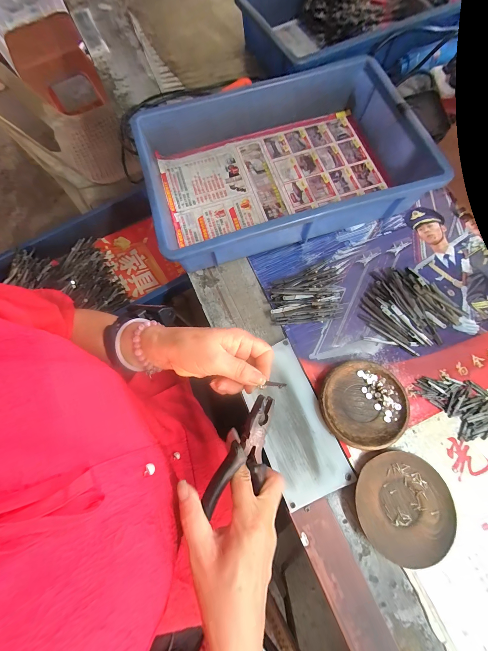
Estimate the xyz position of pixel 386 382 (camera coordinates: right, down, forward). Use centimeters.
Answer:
(19.7, 7.8, 32.9)

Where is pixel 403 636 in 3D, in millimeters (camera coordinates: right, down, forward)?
(178, 346, 265)

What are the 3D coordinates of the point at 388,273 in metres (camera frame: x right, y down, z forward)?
(0.233, -0.084, 0.384)

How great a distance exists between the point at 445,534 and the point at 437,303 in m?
0.293

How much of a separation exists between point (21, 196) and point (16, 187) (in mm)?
64

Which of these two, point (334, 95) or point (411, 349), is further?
point (334, 95)

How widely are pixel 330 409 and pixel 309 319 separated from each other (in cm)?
13.1

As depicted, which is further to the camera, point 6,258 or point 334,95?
point 6,258

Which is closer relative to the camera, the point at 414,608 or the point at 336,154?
the point at 414,608

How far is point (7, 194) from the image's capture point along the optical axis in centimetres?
127.9

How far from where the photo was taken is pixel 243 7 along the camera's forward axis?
50.9 cm

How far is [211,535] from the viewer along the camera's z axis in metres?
0.212

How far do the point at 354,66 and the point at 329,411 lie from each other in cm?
58.4

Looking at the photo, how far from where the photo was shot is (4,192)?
1287mm

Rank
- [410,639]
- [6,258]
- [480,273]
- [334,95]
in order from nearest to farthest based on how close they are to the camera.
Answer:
[410,639], [480,273], [334,95], [6,258]

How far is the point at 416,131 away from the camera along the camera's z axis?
369mm

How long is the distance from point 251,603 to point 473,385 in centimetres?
37.5

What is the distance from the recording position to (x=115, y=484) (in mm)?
188

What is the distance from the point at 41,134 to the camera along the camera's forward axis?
2.844ft

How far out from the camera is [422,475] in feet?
0.987

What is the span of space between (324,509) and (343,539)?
0.128ft

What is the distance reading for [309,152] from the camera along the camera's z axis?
45.8 cm

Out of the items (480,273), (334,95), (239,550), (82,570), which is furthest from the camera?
(334,95)
